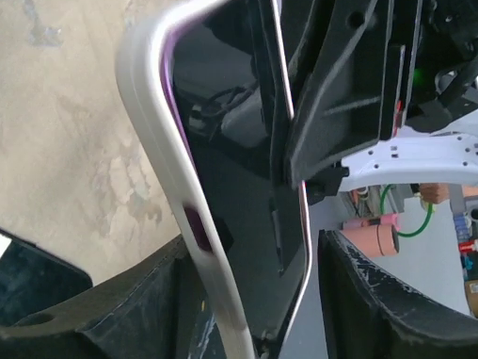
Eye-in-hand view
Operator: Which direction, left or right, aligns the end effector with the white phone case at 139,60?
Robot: The white phone case at 139,60? left.
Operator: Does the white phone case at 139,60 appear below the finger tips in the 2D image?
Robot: No.
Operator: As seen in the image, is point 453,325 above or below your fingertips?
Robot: In the image, point 453,325 is below the fingertips.
